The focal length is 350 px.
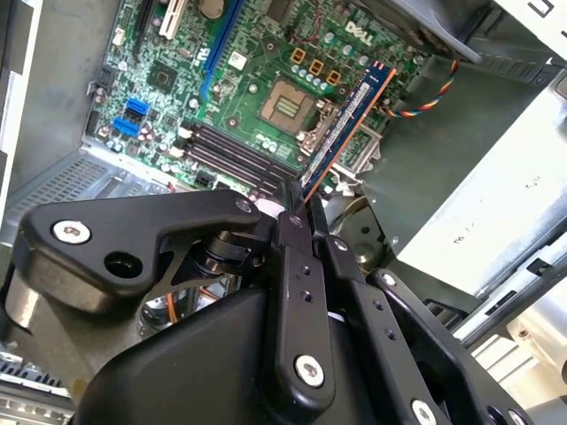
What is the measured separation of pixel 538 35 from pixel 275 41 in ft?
0.654

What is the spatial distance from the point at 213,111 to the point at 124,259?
280mm

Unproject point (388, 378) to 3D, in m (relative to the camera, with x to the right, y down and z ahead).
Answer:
(0.021, 0.033, 0.069)

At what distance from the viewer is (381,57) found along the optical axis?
0.309m

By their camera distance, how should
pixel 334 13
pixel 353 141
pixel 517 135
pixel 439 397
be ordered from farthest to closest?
1. pixel 353 141
2. pixel 334 13
3. pixel 517 135
4. pixel 439 397

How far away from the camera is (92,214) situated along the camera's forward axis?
0.240 feet

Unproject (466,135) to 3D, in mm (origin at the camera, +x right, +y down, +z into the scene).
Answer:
(120, -50, 228)

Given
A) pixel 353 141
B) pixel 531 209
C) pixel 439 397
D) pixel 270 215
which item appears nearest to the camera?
pixel 439 397

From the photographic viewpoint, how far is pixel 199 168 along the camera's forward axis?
354mm

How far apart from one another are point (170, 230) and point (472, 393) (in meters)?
0.080

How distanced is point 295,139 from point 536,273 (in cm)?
22.3

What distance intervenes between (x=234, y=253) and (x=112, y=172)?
28.9cm

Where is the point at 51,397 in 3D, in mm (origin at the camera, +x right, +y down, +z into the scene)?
(-190, 153, 285)

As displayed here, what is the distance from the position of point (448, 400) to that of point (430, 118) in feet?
0.780

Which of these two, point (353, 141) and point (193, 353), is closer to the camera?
point (193, 353)

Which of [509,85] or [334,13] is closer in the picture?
[509,85]

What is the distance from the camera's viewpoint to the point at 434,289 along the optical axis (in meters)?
0.293

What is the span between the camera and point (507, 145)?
7.92 inches

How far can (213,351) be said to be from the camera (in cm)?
6.6

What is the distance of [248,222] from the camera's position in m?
0.106

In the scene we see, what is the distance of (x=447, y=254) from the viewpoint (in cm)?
23.9

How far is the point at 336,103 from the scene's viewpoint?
32.5 centimetres

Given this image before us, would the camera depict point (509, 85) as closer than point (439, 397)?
No
